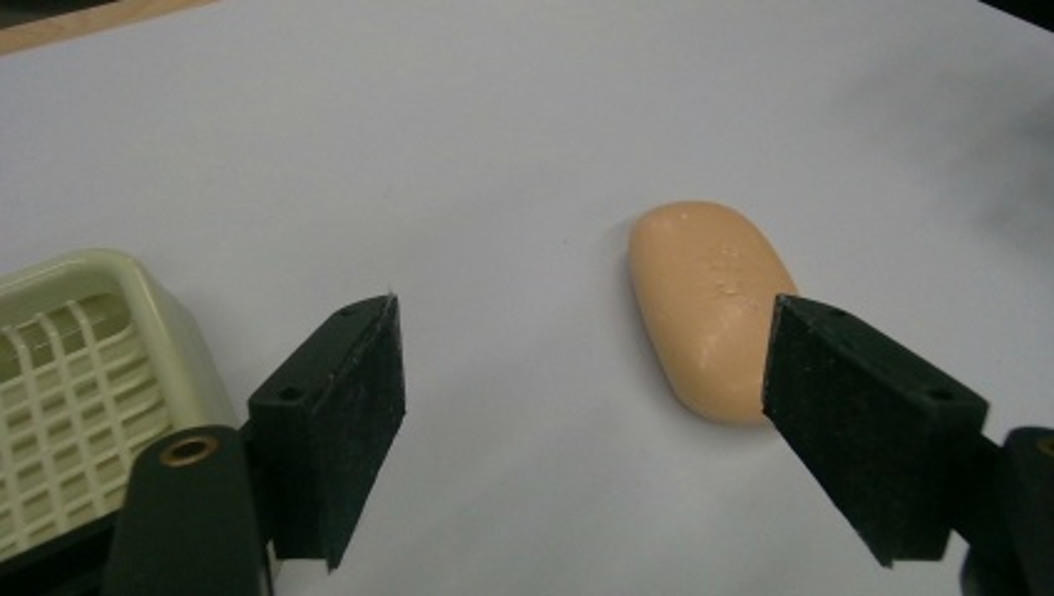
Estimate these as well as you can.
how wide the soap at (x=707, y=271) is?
approximately 55 mm
